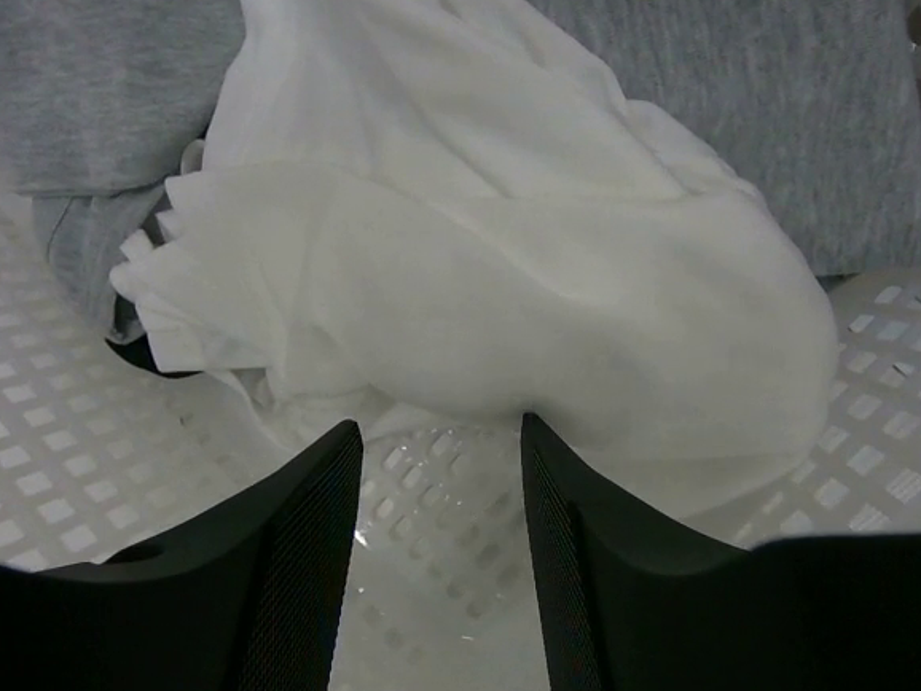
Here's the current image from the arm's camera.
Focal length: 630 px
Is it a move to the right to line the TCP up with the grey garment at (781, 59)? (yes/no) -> yes
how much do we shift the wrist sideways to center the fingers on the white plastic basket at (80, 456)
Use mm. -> left: 107 mm
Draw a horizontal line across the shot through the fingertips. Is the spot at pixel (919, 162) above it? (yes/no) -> yes
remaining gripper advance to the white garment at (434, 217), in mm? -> roughly 31 mm
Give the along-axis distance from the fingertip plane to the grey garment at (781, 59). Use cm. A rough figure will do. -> roughly 4 cm
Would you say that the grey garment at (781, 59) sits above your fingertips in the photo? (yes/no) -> yes
